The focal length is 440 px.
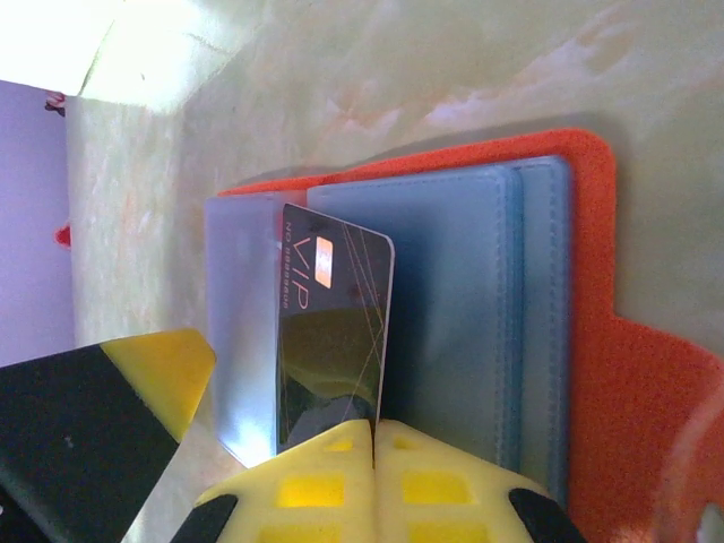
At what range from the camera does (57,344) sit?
55.2 cm

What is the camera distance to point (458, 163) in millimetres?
92

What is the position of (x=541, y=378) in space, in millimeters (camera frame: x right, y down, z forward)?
(30, 18, 76)

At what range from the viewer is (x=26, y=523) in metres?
0.103

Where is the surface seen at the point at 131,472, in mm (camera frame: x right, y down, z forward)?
(-62, 53, 115)

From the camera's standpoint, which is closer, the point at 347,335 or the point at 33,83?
the point at 347,335

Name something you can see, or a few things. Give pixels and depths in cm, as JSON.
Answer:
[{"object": "open card holder", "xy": [588, 362], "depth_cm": 7.3}, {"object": "black card", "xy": [334, 339], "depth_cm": 10.5}]

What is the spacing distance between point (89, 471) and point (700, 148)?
14.3cm

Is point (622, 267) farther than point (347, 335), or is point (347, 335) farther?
point (347, 335)

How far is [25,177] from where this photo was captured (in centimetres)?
54.3

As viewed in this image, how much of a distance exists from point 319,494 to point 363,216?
6.0 cm

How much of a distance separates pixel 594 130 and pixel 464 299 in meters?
0.036

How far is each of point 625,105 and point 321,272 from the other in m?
0.070

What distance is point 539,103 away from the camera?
8.0cm

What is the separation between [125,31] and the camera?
0.295 metres

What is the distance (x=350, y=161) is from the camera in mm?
120

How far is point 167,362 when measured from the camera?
5.25 inches
